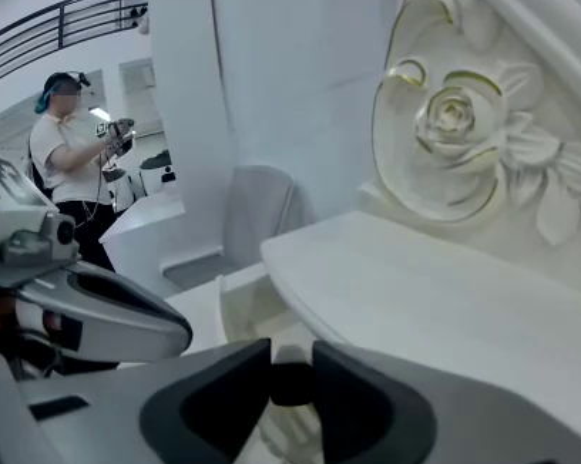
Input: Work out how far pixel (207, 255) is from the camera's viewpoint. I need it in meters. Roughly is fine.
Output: around 0.85 meters
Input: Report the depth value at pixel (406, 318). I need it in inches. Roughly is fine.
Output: around 4 inches
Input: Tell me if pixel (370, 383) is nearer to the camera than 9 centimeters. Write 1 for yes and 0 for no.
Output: 1
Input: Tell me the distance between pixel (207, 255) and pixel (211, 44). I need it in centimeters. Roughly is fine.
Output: around 84 centimeters
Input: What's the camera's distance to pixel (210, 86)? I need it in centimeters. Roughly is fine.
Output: around 69 centimeters
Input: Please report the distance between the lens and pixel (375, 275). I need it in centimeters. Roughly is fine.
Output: around 14 centimeters
